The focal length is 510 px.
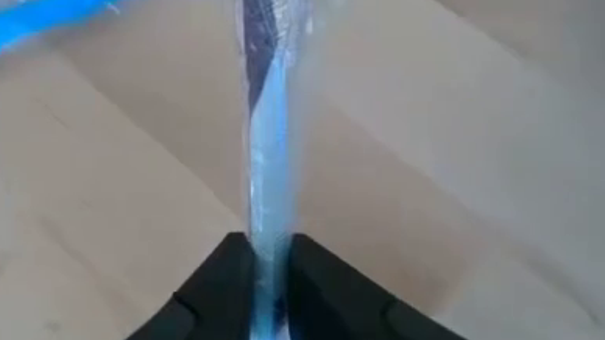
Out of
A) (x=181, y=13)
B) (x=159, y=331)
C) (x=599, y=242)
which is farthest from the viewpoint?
(x=181, y=13)

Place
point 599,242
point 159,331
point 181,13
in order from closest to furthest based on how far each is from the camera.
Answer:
point 159,331
point 599,242
point 181,13

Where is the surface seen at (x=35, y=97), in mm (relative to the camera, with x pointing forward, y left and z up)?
(175, 99, 27)

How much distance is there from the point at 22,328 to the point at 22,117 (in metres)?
0.076

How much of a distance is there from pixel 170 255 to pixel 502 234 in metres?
0.101

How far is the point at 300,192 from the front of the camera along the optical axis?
6.40 inches

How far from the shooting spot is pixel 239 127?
0.548ft

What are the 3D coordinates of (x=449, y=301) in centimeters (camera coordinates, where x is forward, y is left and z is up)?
(15.4, -4.2, -3.8)

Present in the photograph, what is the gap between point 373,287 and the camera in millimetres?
82

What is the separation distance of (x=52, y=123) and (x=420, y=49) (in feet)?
0.423

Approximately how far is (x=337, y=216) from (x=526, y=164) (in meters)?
0.056

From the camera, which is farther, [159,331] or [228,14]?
[228,14]

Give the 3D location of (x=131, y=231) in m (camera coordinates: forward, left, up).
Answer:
(0.165, 0.058, -0.021)

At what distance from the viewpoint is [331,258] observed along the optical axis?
0.094m

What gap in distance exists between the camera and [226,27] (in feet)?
0.566

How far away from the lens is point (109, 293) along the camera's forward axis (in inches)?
6.39

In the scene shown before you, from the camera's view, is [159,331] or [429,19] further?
[429,19]

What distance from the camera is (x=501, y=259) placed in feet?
0.510

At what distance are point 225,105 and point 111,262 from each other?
2.59 inches

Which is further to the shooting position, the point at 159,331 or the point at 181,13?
the point at 181,13

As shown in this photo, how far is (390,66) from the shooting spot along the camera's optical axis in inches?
6.54

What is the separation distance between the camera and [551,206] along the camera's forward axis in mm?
156

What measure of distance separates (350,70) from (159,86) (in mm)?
65
